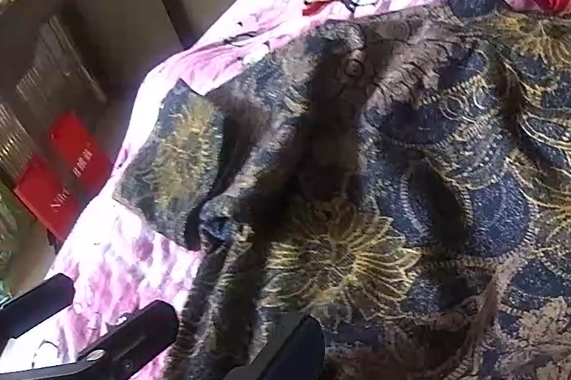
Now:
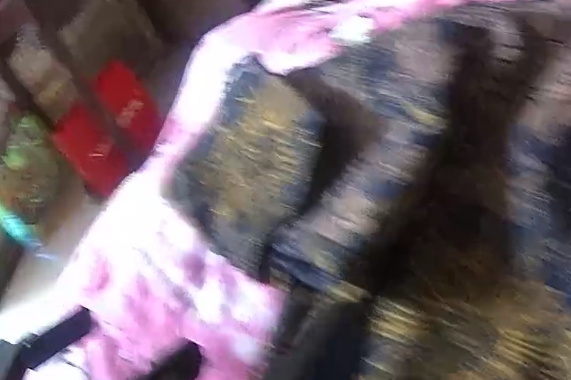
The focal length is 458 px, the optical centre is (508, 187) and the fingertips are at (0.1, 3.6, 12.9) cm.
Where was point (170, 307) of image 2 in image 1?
[127, 282]
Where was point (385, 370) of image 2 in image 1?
[275, 293]
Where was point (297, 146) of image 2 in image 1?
[212, 141]
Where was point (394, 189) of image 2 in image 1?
[272, 156]
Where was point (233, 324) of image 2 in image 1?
[172, 285]
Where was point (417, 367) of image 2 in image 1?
[296, 287]
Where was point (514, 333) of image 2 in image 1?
[362, 253]
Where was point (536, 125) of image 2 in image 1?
[378, 103]
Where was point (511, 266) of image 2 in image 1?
[361, 206]
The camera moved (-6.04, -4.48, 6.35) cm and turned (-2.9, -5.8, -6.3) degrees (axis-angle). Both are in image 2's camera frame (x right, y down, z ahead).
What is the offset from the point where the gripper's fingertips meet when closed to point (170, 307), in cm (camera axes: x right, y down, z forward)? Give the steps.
In image 1: (127, 282)
Lens distortion: too large to triangulate
Depth by eye ≈ 20.9 cm
Right of the camera ≈ -20.0 cm
Down from the camera ≈ 7.1 cm
Offset = (right, down, depth) - fingertips = (-20.0, 7.1, 20.9) - (0.1, 3.6, 12.9) = (-20.1, 3.5, 8.0) cm
Between the fingers? no
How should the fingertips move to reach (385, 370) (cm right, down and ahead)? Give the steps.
In image 1: (275, 293)
Lens distortion: significant, but it mostly cancels in the depth
Corrected for the turn = (275, 293) rotated by (2.9, 5.8, 6.3) degrees = (324, 242)
Shift in y = 242 - 370 = -128 px
Pixels from centre = 242 - 187 = 55 px
Depth = (focal length × move down - pixels from centre × move ahead) / shift = (458 × (-4.48) - 55 × 6.35) / (-128) = (-2051.84 - 349.25) / (-128) = -2401.09 / (-128) = 18.8 cm
Right of the camera ≈ -5.5 cm
Down from the camera ≈ 8.2 cm
Offset = (right, down, depth) - fingertips = (-5.5, 8.2, 18.8) - (0.1, 3.6, 12.9) = (-5.6, 4.6, 5.9) cm
Between the fingers? no
